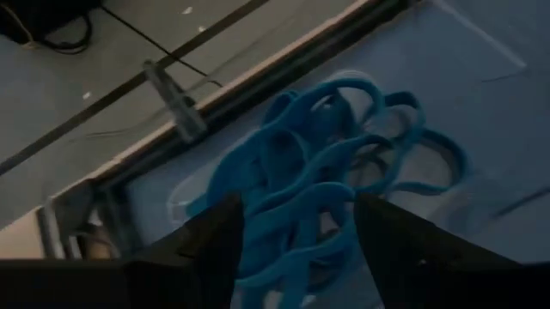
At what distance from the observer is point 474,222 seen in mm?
204

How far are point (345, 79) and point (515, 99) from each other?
14.0 cm

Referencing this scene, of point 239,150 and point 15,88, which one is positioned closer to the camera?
point 239,150

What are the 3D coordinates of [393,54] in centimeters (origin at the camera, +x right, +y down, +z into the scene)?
(10.9, -9.7, 26.0)

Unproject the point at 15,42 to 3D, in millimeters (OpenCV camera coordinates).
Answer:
(-1702, -745, 1794)

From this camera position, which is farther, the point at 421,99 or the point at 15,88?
the point at 15,88

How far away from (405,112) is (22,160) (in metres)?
1.921

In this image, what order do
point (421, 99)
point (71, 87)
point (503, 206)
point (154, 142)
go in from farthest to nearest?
point (71, 87)
point (154, 142)
point (421, 99)
point (503, 206)

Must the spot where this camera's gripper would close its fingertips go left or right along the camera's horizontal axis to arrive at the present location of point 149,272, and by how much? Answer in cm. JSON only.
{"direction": "left", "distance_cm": 2.9}

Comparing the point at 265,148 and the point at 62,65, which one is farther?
the point at 62,65

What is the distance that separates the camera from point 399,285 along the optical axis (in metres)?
0.076

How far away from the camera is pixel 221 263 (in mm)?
75

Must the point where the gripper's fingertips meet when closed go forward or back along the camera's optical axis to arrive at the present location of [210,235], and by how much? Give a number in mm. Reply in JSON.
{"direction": "back", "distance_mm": 41}

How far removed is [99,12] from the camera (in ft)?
5.605

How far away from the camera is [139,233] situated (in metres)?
0.256

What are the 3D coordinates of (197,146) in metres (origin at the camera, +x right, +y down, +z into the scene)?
(-0.078, -0.010, 0.272)

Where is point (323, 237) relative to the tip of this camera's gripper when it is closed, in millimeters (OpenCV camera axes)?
(26, 44, 108)

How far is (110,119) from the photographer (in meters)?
1.425

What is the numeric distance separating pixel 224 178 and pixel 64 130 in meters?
1.682

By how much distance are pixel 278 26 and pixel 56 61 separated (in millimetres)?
1363

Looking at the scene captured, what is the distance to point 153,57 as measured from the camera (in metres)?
1.492

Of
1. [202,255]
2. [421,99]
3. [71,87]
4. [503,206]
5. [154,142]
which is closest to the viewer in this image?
[202,255]

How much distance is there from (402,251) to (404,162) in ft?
0.550

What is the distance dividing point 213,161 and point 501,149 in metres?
0.241

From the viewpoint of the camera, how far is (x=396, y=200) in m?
0.217

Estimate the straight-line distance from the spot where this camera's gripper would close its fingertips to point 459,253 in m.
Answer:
0.057

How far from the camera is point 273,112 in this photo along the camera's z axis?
23.6cm
